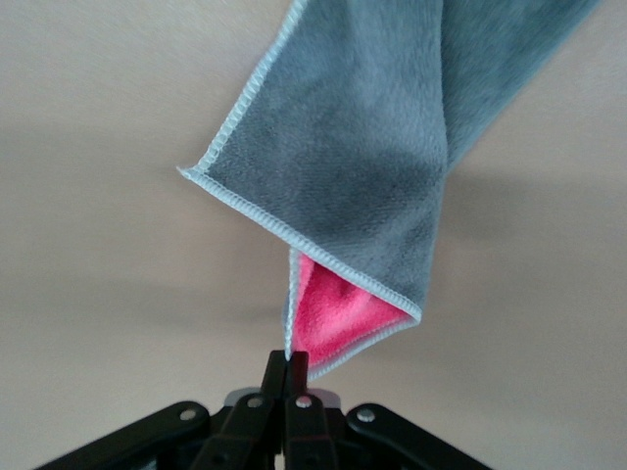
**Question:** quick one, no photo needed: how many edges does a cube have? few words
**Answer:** 12 edges

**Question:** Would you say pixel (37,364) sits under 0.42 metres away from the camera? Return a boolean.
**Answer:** True

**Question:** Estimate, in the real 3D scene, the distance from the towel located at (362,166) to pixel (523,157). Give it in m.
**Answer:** 0.081 metres.

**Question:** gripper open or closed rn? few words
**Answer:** Closed, fingertips together

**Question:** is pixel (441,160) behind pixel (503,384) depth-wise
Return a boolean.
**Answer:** False

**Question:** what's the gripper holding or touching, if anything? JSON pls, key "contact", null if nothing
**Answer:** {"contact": "corner of a blue-grey and pink cloth"}

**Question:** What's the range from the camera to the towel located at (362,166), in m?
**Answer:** 0.183 metres.

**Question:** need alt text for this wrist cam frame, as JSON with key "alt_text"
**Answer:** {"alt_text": "A black gripper at the corner of a blue-grey cloth with a pink underside and light blue stitched edges, against a plain beige surface."}

